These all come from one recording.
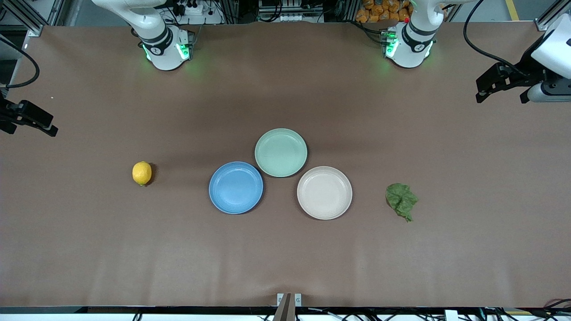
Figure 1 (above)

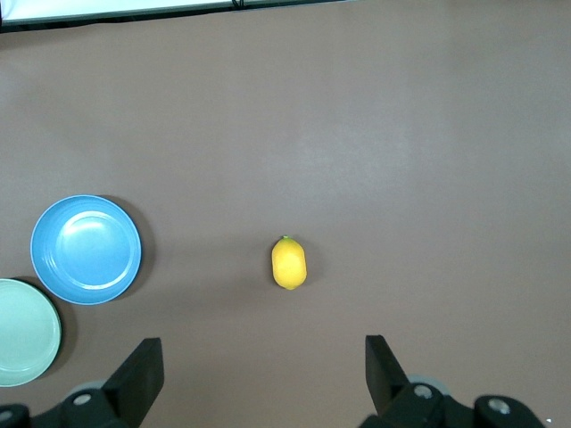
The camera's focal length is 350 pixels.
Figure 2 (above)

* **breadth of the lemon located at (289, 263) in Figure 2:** 6 centimeters
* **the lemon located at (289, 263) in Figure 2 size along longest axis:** 9 centimeters
